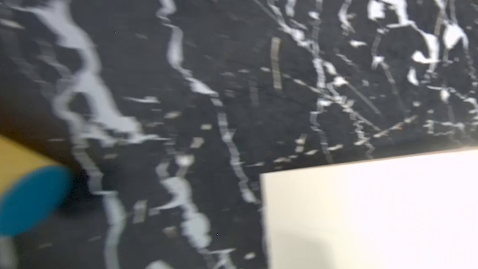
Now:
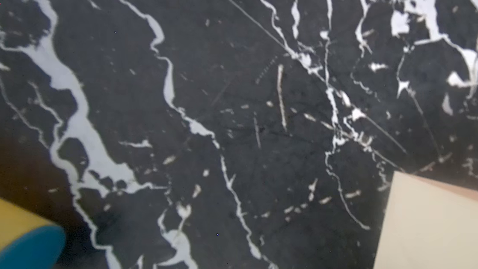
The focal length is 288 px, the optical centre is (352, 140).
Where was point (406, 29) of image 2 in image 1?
[381, 15]
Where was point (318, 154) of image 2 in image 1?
[305, 113]
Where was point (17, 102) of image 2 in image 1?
[26, 57]
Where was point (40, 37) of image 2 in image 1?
[52, 0]
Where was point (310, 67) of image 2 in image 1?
[301, 41]
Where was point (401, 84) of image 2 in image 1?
[376, 58]
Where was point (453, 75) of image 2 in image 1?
[417, 53]
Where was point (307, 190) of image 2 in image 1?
[295, 144]
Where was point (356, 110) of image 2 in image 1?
[339, 78]
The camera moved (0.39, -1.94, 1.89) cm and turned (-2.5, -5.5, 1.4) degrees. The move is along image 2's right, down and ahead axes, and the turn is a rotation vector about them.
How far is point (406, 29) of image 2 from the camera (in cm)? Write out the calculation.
Match in image 1: (381, 15)
Lens distortion: small, but non-square pixels can throw off triangulation
Estimated depth ~ 9.6 cm
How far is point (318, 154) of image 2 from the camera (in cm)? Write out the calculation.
Match in image 1: (305, 113)
Lens distortion: small
Without the rotation = (305, 113) rotated by (2.5, 5.5, -1.4) degrees = (332, 101)
Disparity in y = 101 - 154 = -53 px
Pixels from centre = 101 - 140 = -39 px
Depth = (focal length * move down - pixels from centre * move ahead) / disparity = (288 * (-1.94) - (-39) * 1.89) / (-53) = (-558.72 - (-73.71)) / (-53) = -485.01 / (-53) = 9.2 cm
